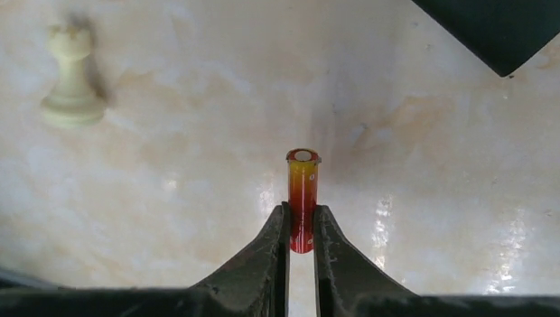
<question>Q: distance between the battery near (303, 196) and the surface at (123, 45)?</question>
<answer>approx. 9.5 cm</answer>
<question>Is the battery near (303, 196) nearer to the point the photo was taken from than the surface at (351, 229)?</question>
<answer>yes</answer>
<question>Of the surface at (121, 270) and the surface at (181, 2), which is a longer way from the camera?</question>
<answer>the surface at (121, 270)</answer>
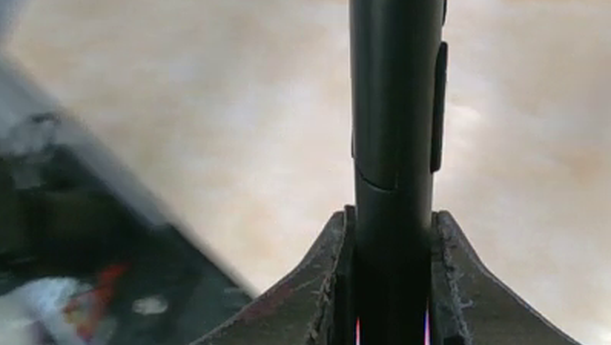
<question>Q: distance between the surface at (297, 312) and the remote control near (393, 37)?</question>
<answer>approx. 4.0 cm</answer>
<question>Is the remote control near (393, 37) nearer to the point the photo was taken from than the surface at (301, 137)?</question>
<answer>yes</answer>
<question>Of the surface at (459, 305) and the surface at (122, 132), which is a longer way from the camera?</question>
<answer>the surface at (122, 132)</answer>
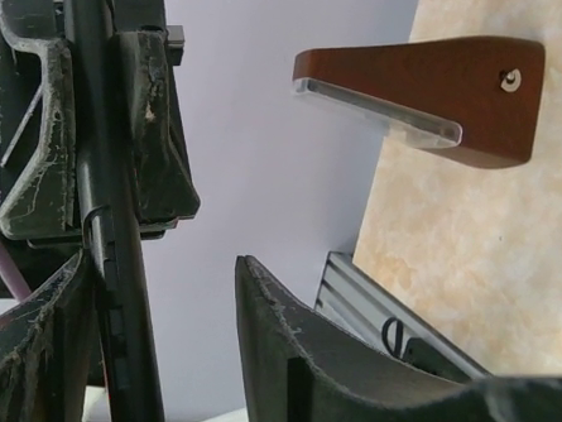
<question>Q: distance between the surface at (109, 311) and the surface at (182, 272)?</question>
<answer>approx. 61.7 cm</answer>
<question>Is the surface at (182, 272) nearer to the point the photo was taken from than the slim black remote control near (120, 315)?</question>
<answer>no</answer>
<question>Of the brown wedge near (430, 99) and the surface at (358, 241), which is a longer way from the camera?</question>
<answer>the surface at (358, 241)</answer>
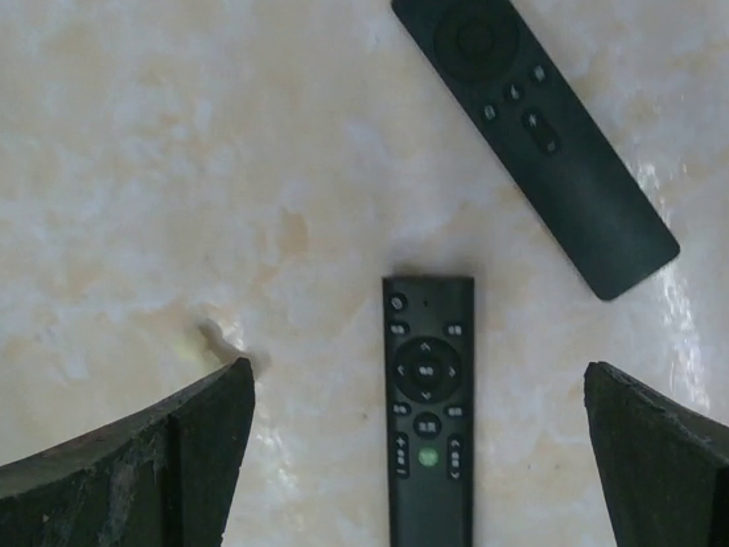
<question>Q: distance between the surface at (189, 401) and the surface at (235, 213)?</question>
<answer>approx. 16.4 cm</answer>
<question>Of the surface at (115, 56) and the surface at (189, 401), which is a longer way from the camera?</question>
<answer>the surface at (115, 56)</answer>
